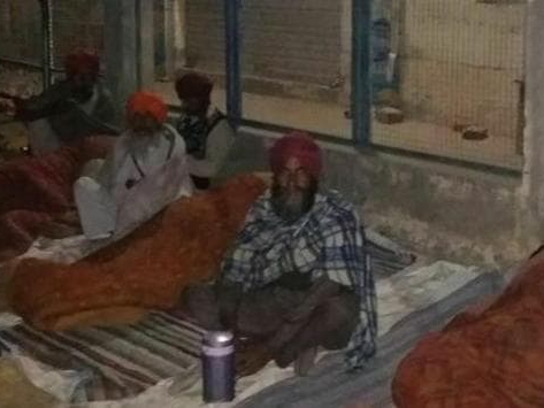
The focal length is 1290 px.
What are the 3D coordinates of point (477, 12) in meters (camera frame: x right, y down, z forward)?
(1.07, -1.00, 6.68)

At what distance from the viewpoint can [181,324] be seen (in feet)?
19.7

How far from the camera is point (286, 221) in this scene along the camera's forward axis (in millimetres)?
5539

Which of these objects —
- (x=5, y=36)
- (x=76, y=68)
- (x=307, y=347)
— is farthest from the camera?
(x=5, y=36)

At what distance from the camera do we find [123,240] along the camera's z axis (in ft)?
22.2

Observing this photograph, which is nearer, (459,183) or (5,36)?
(459,183)

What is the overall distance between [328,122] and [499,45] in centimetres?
166

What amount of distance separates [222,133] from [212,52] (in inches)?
53.7

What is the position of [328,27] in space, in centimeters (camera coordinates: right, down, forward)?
(35, -109, 790)

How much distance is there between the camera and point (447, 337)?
4.75 meters

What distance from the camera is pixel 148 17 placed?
9565mm

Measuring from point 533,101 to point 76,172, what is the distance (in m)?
3.12

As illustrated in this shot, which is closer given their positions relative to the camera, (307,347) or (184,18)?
(307,347)

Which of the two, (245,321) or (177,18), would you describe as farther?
(177,18)

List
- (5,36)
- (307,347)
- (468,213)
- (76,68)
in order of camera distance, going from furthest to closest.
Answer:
(5,36)
(76,68)
(468,213)
(307,347)

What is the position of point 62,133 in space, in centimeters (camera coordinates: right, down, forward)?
(-146, -49, 897)

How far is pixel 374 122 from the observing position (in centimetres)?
723

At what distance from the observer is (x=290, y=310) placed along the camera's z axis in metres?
5.35

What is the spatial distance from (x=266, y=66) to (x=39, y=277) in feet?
8.81

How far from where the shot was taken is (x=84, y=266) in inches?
248

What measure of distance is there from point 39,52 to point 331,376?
23.0ft

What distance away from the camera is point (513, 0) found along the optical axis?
267 inches

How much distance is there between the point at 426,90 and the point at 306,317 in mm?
2450
